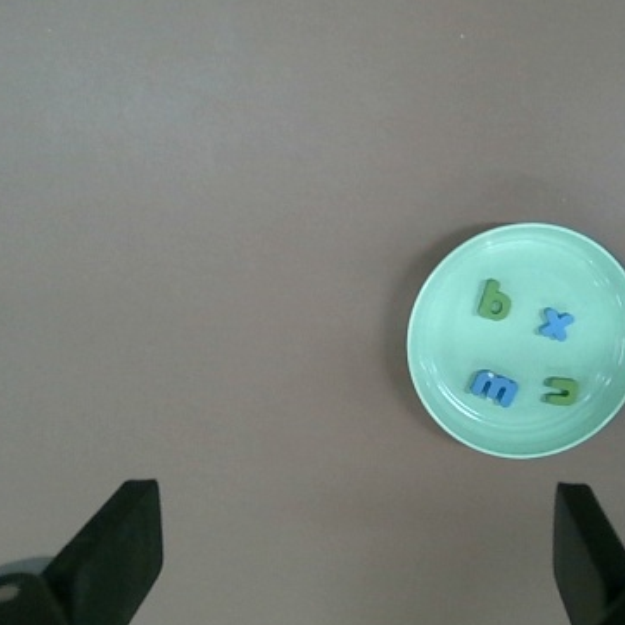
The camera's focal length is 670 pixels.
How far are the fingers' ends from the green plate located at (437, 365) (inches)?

My estimate: 16.2in.

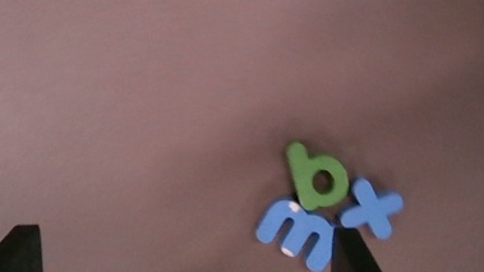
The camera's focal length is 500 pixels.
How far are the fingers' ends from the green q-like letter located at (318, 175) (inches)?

My estimate: 3.6in.

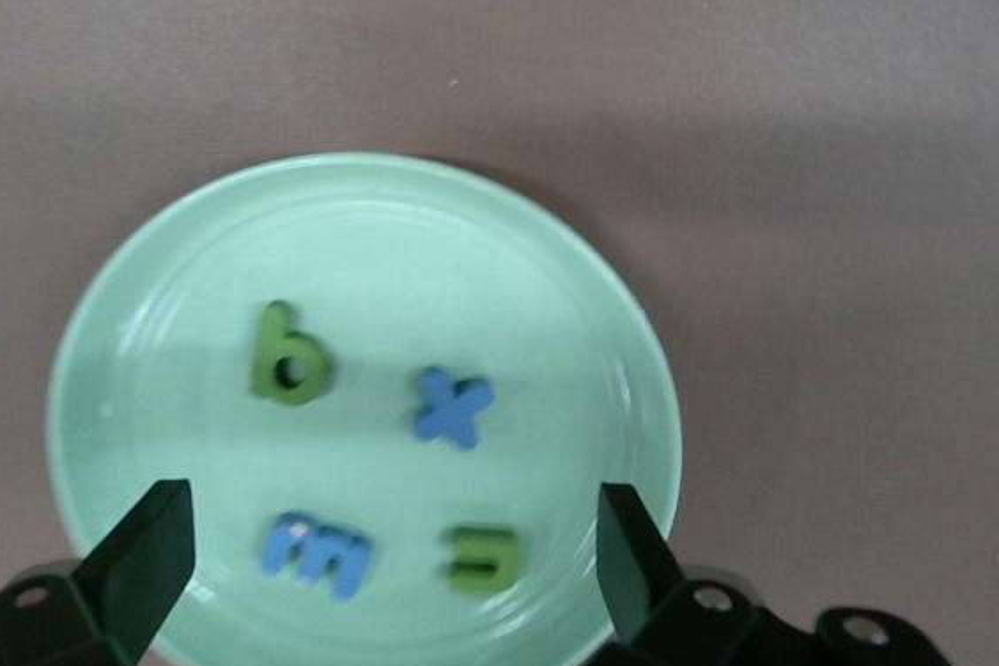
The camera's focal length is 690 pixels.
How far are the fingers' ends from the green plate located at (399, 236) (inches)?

My estimate: 3.5in.

